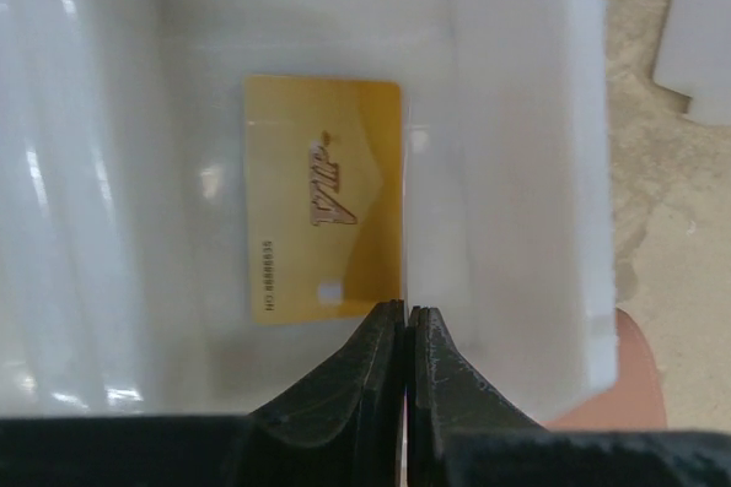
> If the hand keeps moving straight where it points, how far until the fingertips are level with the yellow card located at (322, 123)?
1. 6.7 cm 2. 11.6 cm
1.
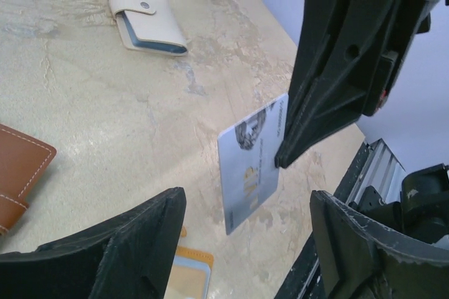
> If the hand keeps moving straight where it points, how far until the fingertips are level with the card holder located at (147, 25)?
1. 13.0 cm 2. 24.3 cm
2.
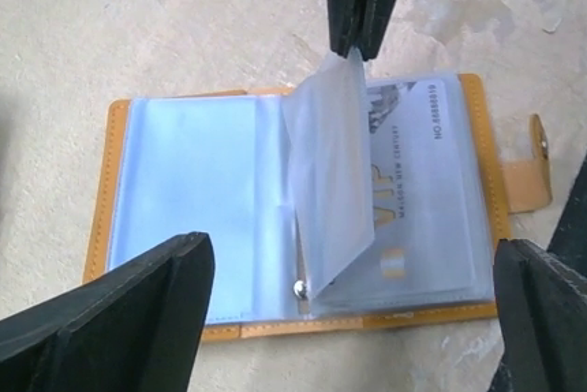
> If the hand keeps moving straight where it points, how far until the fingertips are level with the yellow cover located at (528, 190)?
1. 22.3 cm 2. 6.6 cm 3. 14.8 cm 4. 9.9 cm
2.
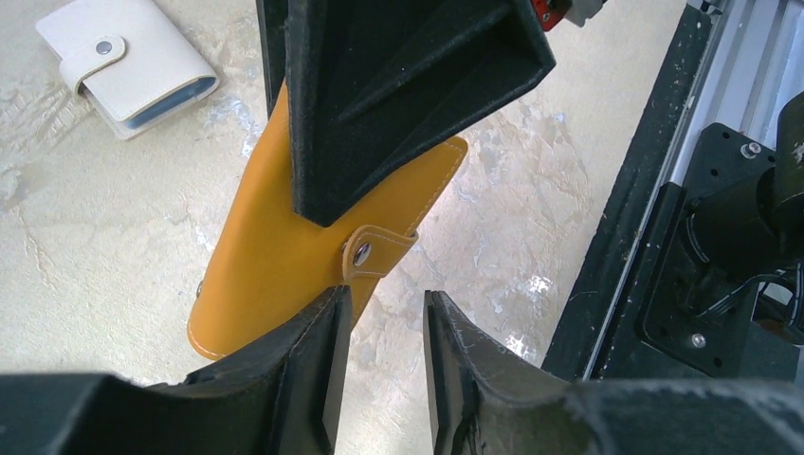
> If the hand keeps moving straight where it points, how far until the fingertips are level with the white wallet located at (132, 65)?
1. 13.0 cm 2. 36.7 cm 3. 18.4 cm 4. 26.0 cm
3.
